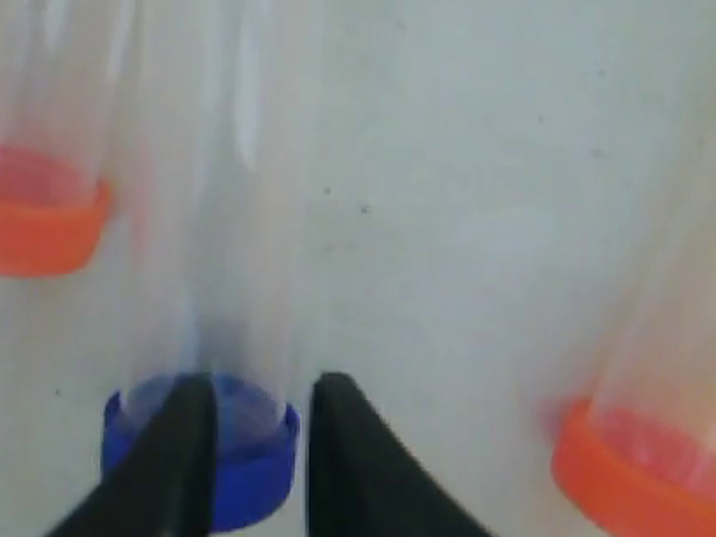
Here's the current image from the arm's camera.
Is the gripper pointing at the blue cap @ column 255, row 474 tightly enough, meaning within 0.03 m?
Yes.
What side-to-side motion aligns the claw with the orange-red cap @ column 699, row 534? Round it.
Right by 7 cm.
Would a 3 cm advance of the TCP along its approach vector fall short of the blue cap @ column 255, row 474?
No.
